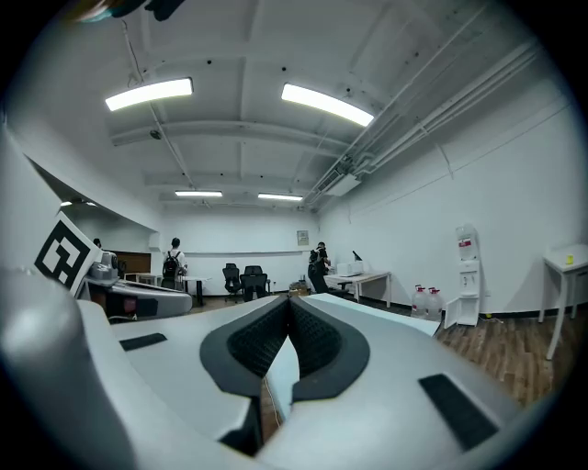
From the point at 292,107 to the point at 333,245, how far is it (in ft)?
12.322

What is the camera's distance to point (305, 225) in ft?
16.806

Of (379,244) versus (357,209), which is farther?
(357,209)

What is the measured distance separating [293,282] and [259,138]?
432.2 centimetres

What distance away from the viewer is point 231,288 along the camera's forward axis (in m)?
3.513

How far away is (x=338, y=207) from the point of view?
408.9cm

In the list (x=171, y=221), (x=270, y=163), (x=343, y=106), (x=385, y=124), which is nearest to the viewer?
(x=343, y=106)

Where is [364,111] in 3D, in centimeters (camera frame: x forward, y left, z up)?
(125.2, -88.0, 144.9)

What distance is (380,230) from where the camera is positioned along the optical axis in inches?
104.57

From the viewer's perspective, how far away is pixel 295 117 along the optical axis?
202.1 cm

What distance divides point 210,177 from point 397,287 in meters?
4.955

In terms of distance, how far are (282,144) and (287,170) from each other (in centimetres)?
100.0

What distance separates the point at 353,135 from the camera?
93.33 inches

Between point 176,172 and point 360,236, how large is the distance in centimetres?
491.9

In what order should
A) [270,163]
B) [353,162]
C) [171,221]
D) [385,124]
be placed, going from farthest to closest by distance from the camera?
[171,221] → [270,163] → [353,162] → [385,124]

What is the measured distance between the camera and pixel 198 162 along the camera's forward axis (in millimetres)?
2672

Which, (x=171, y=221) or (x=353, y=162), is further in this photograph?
(x=171, y=221)

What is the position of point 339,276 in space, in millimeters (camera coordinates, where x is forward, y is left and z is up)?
(2595, -950, -914)

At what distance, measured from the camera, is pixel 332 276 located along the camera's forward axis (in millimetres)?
2643

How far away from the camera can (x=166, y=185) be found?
9.327 ft

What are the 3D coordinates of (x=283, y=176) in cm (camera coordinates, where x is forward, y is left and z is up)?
(363.8, 22.5, 148.4)

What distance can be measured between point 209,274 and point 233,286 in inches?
42.05

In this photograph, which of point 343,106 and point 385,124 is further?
point 385,124
